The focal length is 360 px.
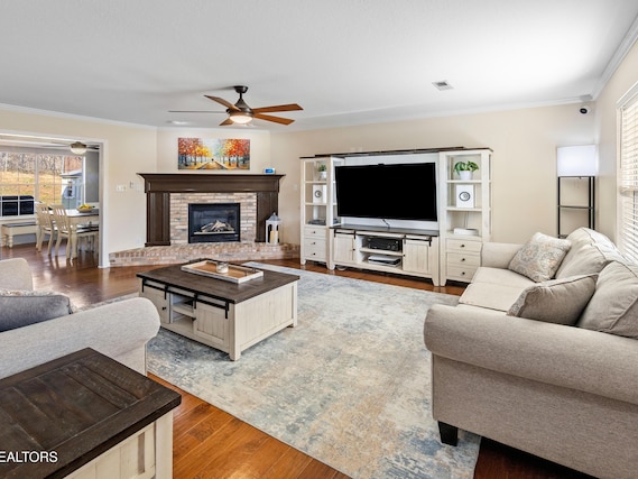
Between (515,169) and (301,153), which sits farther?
(301,153)

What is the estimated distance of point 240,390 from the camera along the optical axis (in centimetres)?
227

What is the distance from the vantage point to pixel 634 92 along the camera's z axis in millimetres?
2706

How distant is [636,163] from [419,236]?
2437 millimetres

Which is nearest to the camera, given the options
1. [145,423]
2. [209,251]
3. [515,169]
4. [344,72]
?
[145,423]

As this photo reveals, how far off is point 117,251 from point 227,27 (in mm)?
4750

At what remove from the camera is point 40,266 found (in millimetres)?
5833

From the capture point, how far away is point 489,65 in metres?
3.29

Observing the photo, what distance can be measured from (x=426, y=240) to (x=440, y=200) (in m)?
0.58

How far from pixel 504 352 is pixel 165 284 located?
8.49 feet

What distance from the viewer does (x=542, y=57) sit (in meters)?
3.09

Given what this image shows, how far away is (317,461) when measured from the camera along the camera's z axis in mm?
1688

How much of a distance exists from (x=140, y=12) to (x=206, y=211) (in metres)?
4.59

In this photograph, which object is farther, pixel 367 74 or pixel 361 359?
pixel 367 74

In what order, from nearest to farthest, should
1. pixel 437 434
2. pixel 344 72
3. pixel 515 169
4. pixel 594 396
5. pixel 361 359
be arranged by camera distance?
pixel 594 396 < pixel 437 434 < pixel 361 359 < pixel 344 72 < pixel 515 169

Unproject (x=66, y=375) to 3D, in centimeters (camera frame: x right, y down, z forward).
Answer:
(-87, 47, 122)

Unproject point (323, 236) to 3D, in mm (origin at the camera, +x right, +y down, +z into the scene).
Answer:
(69, -55, 5861)

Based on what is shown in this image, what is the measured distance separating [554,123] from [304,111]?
10.6 ft

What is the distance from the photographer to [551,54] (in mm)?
3025

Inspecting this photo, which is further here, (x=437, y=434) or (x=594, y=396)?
(x=437, y=434)

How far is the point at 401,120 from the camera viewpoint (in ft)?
18.0

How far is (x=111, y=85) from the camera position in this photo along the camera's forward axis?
12.7ft

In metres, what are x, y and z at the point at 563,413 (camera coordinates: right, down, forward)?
(0.99, 0.71, 1.46)
